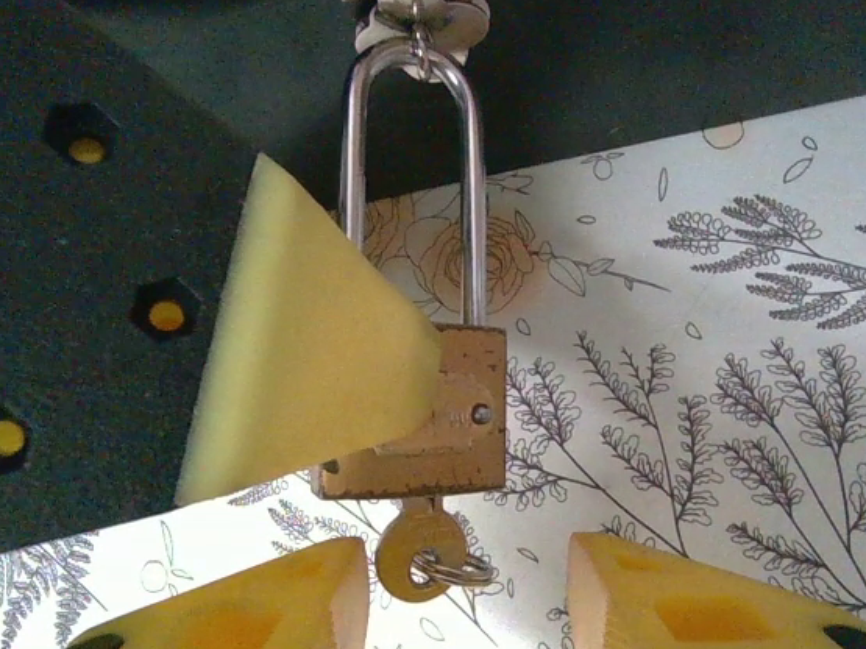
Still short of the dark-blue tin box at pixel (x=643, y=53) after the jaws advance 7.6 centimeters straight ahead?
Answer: No
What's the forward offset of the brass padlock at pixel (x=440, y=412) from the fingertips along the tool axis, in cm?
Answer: Approximately 0.9 centimeters
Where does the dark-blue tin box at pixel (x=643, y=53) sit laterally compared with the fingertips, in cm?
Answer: Right by 3.4 centimeters
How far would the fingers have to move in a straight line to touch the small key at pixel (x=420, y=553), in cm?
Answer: Approximately 0.8 centimeters
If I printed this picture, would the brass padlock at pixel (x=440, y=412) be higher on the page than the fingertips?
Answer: Yes
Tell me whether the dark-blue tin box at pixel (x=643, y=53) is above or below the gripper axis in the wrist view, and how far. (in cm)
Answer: Up by 7.1 centimeters
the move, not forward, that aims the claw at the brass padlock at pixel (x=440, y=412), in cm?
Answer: Left by 0.4 centimeters and up by 2.2 centimeters
